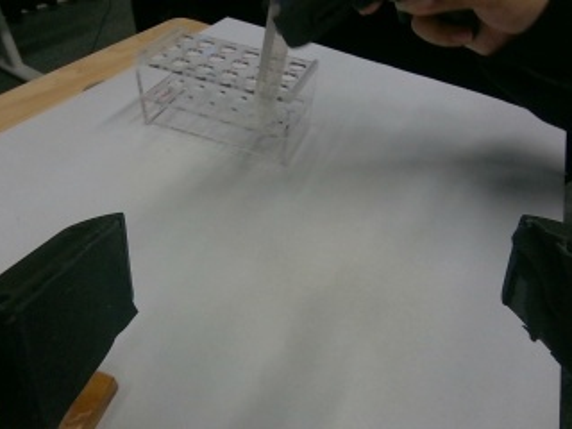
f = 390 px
[INFO] depth reading for point (288, 97): 325 mm
[INFO] depth reading for point (13, 176): 330 mm
[INFO] depth reading for point (297, 404): 224 mm
[INFO] depth reading for point (126, 27): 1986 mm
